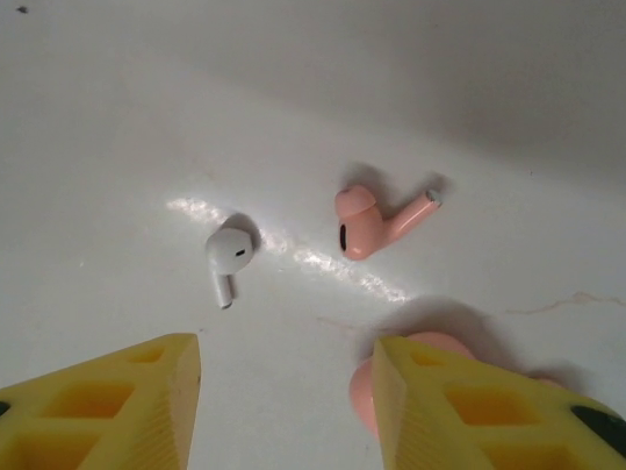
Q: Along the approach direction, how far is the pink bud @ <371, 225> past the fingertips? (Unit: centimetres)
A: 4.6
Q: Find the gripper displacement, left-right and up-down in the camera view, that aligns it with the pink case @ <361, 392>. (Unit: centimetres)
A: 2.5 to the right, 5.4 down
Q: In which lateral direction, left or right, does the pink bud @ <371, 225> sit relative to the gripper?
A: right
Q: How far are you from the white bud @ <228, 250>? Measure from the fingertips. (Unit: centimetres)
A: 6.7
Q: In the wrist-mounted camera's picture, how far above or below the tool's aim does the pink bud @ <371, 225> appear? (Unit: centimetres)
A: 0.4 up
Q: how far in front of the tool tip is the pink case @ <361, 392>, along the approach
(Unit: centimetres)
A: 3.5
